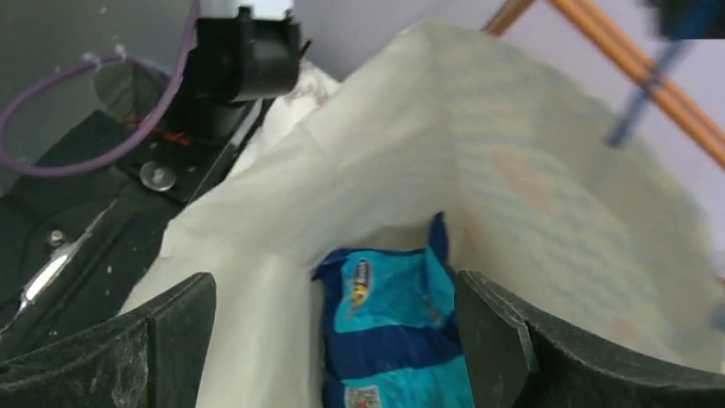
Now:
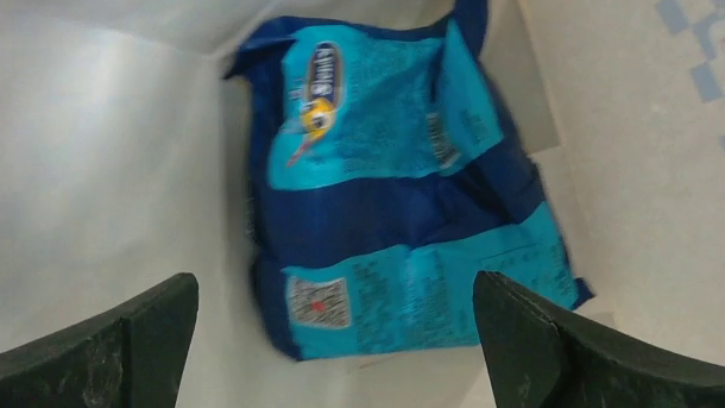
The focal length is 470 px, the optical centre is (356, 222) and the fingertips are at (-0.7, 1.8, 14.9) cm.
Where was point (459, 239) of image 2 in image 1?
[444, 362]
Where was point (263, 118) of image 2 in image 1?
[331, 299]
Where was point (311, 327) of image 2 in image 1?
out of view
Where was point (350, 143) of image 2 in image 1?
[376, 308]
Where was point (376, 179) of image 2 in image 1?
[392, 326]
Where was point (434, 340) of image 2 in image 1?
out of view
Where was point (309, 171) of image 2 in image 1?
[355, 322]
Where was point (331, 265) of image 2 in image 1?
[369, 376]
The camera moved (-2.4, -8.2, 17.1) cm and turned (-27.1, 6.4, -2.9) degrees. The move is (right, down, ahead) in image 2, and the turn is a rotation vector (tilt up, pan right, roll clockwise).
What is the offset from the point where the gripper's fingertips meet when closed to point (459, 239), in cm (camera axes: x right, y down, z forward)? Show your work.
Match in image 1: (444, 362)
Lens distortion: small
Corrected for the turn = (444, 362) rotated by (27.1, -6.4, 2.9) degrees = (387, 137)
Shift in y = 137 - 239 = -102 px
Pixels from centre = 137 - 222 = -85 px
Depth = (focal length * move down - pixels from centre * move ahead) / shift = (470 * (-8.2) - (-85) * 17.1) / (-102) = (-3854 - (-1453.5)) / (-102) = -2400.5 / (-102) = 23.5 cm
Right of the camera = (x - centre x) * depth / focal length = (459 - 356) * 23.5 / 470 = 5.2 cm
Down from the camera = (y - centre y) * depth / focal length = (239 - 222) * 23.5 / 470 = 0.8 cm
Offset = (right, down, depth) - fingertips = (5.2, 0.8, 23.5) - (-0.7, 1.8, 14.9) = (5.9, -1.0, 8.6) cm
Is that point where the fingertips would close? no
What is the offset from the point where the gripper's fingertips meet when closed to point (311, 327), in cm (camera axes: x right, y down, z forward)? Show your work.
Match in image 1: out of view, so can't triangulate
Depth: about 23.4 cm
Right of the camera = (x - centre x) * depth / focal length = (311 - 356) * 23.4 / 470 = -2.2 cm
Down from the camera = (y - centre y) * depth / focal length = (327 - 222) * 23.4 / 470 = 5.2 cm
Offset = (right, down, depth) - fingertips = (-2.2, 5.2, 23.4) - (-0.7, 1.8, 14.9) = (-1.5, 3.4, 8.5) cm
Is that point where the fingertips would close? no
